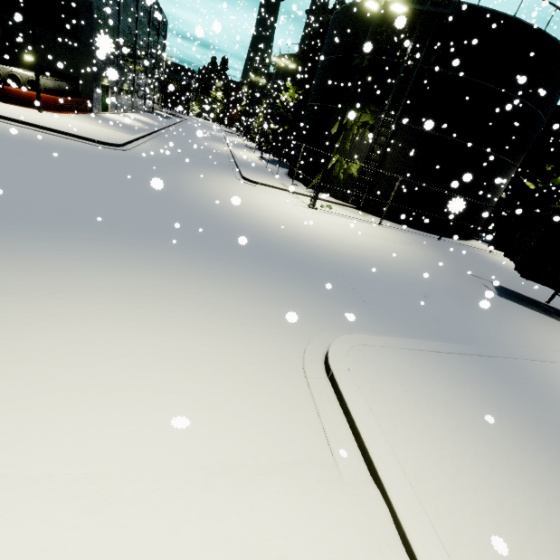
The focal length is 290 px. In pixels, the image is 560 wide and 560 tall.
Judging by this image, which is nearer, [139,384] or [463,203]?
[463,203]

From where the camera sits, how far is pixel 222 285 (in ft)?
22.7

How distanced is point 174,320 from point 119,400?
1802mm

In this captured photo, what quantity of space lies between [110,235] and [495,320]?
12.3 metres

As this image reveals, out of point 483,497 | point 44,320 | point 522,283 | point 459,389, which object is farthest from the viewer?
point 522,283

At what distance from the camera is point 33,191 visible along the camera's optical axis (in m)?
8.57

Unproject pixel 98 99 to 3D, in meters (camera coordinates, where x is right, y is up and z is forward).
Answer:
(-17.26, 17.10, 27.56)

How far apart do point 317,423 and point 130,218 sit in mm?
7922

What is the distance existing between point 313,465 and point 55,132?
2024 centimetres

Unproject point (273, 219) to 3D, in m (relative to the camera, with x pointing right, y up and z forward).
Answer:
(-0.28, 2.77, 13.23)

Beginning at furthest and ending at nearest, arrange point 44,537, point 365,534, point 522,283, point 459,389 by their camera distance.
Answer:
1. point 522,283
2. point 459,389
3. point 365,534
4. point 44,537

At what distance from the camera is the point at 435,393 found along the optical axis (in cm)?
519

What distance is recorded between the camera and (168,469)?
3.18 metres

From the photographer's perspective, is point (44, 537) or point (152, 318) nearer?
point (44, 537)

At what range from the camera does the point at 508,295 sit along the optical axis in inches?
520

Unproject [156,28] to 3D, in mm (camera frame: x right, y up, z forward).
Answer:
(-20175, 41292, 47574)

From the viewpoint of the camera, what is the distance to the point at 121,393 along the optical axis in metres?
3.79

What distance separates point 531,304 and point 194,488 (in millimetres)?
15784

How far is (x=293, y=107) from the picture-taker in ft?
104

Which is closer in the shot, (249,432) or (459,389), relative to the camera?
(249,432)

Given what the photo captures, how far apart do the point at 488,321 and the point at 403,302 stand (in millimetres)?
3244

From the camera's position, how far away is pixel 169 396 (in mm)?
3946

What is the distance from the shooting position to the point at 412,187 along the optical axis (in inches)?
781
